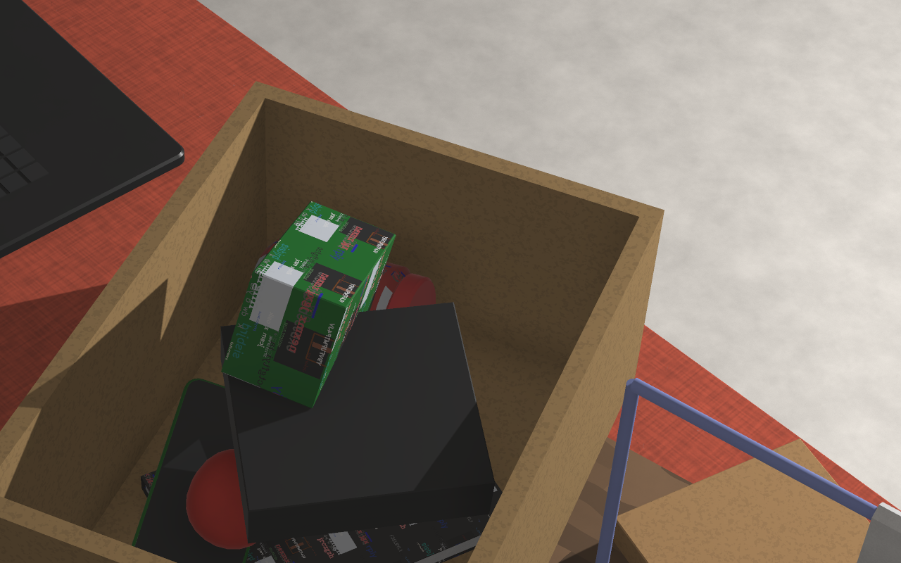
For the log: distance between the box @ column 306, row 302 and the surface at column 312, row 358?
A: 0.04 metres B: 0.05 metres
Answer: A
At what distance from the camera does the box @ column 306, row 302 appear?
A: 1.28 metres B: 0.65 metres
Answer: A
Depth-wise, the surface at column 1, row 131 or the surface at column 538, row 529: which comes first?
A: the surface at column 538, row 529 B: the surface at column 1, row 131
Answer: A
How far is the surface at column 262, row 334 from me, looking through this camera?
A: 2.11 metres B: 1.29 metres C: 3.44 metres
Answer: B
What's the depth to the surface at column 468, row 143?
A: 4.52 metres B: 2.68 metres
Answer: B
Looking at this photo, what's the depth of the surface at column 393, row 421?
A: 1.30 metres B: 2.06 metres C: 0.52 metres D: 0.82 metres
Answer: A
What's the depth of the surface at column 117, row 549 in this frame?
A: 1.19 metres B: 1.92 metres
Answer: A
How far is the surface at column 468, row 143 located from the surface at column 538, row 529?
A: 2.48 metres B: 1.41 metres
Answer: B
